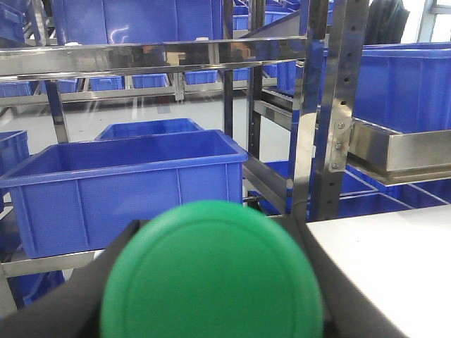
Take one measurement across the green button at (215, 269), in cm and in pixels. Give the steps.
Actual size ≈ 4.4 cm
Edge pixels: (112, 269), (311, 269)
Size in pixels = 311 - 112 = 199 px
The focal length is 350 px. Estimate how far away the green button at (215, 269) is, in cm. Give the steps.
Depth = focal length × actual size / size in pixels = 350 × 4.4 / 199 = 7.7 cm
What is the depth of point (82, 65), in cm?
56.9
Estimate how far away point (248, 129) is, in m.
1.42
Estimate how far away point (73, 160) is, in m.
0.97
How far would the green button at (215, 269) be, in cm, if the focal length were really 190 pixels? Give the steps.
Depth = focal length × actual size / size in pixels = 190 × 4.4 / 199 = 4.2 cm
